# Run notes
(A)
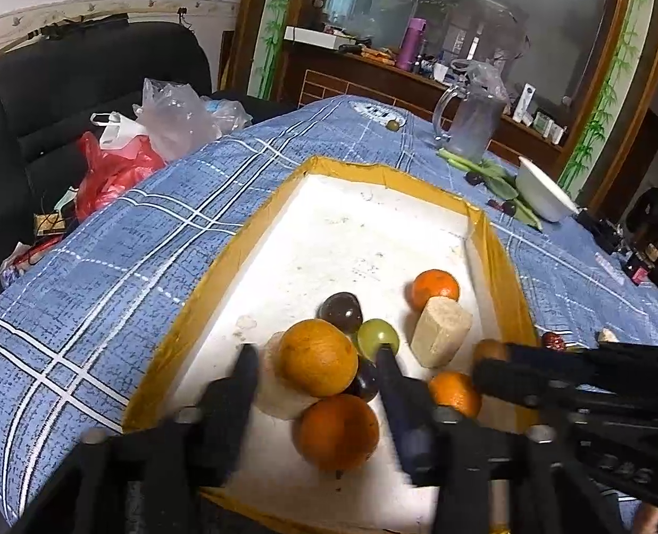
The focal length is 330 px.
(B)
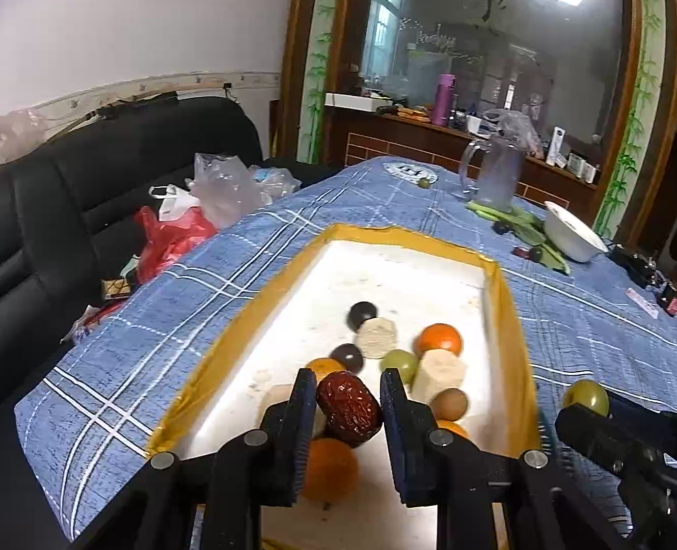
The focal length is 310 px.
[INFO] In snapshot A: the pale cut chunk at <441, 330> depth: 18.2 centimeters
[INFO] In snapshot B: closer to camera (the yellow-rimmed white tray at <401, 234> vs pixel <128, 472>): pixel <128, 472>
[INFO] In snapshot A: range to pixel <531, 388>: 11.6 centimeters
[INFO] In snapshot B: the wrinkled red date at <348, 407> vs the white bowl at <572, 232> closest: the wrinkled red date
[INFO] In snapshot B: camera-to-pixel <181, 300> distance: 24.2 centimeters
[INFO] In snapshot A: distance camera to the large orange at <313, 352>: 11.9 centimeters
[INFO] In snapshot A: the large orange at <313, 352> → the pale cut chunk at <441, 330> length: 9.6 centimeters
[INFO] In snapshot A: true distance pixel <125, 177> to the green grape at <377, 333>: 59.1 centimeters
